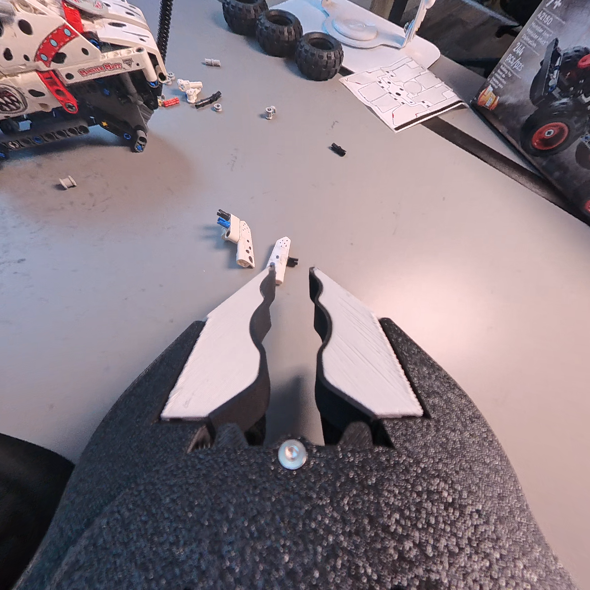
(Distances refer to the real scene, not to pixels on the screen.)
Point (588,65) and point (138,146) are 40.3 cm apart.
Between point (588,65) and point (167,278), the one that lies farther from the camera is point (588,65).
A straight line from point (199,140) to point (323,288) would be 21.0 cm long.
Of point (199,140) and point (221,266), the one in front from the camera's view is point (221,266).
